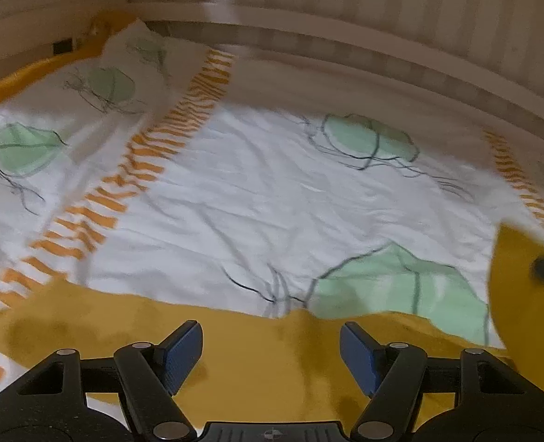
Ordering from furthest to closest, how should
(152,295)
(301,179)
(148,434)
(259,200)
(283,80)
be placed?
(283,80), (301,179), (259,200), (152,295), (148,434)

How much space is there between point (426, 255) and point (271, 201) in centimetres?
24.1

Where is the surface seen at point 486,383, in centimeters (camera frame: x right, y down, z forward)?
(6.0, 4.3, 7.4)

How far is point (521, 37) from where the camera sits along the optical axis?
80.1cm

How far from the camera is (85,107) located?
58.1cm

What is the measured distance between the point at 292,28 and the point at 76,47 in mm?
658

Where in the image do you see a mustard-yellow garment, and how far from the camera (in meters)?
[239,358], 0.294 meters

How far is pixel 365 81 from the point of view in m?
0.95

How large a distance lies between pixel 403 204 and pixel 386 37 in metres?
0.64

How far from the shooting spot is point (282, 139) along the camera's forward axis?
27.24 inches

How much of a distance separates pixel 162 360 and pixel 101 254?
33.1 centimetres

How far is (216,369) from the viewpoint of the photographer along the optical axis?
0.28 meters

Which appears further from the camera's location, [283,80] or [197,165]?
[283,80]

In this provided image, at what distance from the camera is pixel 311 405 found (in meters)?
0.27

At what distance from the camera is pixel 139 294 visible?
1.101ft

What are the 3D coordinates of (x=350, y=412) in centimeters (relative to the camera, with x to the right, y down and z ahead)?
(7.0, 16.7, 26.5)

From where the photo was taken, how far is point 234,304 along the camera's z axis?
0.36 metres

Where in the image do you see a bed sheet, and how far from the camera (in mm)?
(258, 200), 513 mm

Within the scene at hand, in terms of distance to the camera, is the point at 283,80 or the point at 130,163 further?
the point at 283,80
